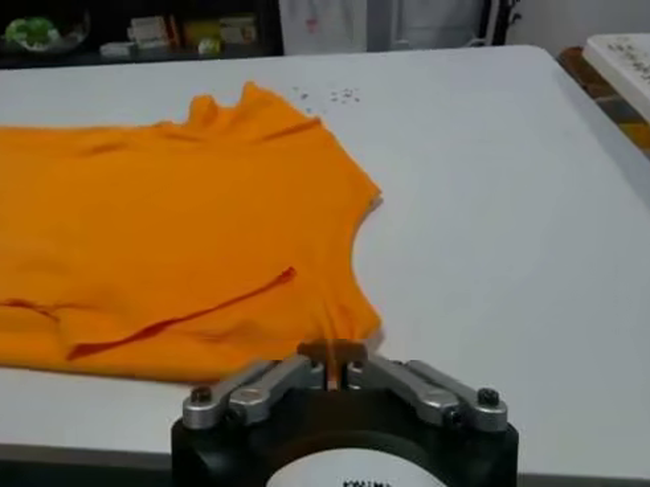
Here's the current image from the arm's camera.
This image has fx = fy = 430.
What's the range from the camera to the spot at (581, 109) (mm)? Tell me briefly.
The range from the camera to the spot at (581, 109) is 484 mm.
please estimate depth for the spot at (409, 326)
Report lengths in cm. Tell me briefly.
Along the camera's viewing axis, the spot at (409, 326) is 28.1 cm out.
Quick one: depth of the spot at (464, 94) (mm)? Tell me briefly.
The spot at (464, 94) sits 530 mm from the camera.
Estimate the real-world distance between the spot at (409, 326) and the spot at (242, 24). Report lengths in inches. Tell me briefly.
Straight-line distance, the spot at (409, 326) to the spot at (242, 24): 70.1 in.
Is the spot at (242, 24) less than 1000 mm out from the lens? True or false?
false
